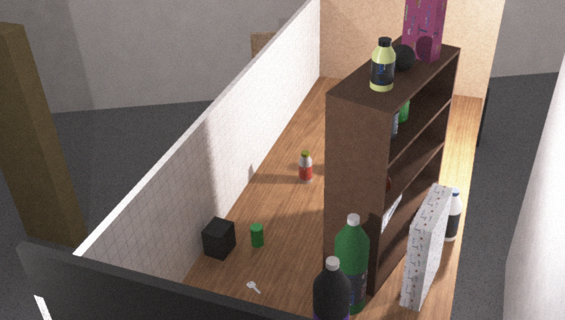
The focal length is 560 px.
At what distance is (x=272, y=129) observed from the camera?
85.06 inches

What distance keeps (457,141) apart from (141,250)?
1.338m

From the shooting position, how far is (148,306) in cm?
95.2

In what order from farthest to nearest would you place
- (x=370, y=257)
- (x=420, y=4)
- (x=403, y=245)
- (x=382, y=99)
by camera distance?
1. (x=403, y=245)
2. (x=370, y=257)
3. (x=420, y=4)
4. (x=382, y=99)

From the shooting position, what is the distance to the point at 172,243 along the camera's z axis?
1.535 meters

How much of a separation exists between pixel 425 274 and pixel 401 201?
27.9cm

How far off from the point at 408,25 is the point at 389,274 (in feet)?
2.301

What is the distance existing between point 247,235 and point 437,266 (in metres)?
0.587

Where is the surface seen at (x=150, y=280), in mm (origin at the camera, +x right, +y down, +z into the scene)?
(-218, 198, 925)

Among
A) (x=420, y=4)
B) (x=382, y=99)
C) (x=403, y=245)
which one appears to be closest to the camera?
(x=382, y=99)

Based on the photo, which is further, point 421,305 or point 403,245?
point 403,245

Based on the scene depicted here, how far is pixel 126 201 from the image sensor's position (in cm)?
129.5

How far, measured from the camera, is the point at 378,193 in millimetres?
1360

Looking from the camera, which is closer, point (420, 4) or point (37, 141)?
point (420, 4)

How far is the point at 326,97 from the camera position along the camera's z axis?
130.7cm

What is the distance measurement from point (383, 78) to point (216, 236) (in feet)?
2.266

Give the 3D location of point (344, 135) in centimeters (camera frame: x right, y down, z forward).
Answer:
(14.8, -5.8, 133.3)

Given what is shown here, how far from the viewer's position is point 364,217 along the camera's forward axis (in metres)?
1.429

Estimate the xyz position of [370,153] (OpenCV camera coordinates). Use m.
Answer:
(0.205, -0.016, 1.313)

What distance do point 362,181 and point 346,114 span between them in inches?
7.06

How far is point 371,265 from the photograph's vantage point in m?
1.503

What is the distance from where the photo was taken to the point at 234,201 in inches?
75.39

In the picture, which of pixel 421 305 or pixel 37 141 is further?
pixel 37 141
